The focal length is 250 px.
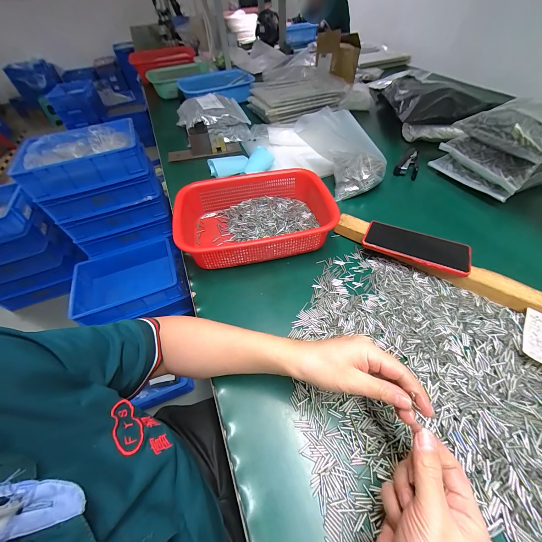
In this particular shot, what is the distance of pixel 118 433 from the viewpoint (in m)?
0.215

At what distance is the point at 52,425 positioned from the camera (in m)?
0.181

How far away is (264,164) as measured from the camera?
2.156 ft

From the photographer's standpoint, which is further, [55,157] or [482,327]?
[55,157]

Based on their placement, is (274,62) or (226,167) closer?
(226,167)

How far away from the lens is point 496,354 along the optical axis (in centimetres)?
32.7

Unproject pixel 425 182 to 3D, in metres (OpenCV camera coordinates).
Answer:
(0.384, -0.221, 0.612)

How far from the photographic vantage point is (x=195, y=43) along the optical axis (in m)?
1.555

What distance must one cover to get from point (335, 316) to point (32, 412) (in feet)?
1.115

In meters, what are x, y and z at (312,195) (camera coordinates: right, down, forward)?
(0.091, -0.165, 0.535)

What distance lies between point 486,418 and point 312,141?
558 millimetres

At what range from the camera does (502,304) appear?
1.218 ft

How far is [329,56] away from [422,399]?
44.48 inches

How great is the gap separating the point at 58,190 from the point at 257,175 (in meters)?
0.809

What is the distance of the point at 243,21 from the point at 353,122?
1.531m

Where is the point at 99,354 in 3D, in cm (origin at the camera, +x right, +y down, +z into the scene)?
(-17.0, 8.3, 24.4)

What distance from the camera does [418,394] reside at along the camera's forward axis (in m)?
0.222

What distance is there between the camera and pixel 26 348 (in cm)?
19.6

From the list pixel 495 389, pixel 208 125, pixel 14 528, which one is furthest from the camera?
pixel 208 125

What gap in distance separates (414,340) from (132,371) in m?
0.364

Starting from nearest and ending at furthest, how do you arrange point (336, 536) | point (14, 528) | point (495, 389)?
point (14, 528) → point (336, 536) → point (495, 389)

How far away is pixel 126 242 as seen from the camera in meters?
1.121

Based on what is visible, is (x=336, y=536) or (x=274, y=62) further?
(x=274, y=62)
